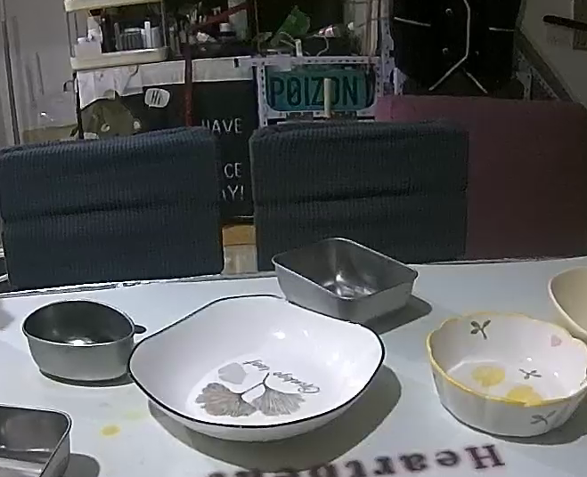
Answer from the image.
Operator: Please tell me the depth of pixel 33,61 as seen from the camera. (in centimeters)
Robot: 238.7 centimeters
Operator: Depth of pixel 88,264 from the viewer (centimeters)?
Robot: 111.8 centimeters
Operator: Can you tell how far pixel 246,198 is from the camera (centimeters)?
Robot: 115.5 centimeters
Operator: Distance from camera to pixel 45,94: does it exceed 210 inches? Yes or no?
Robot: no
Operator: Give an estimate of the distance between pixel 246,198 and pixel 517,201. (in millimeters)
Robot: 1229 millimeters
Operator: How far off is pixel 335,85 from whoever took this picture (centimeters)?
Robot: 212.4 centimeters
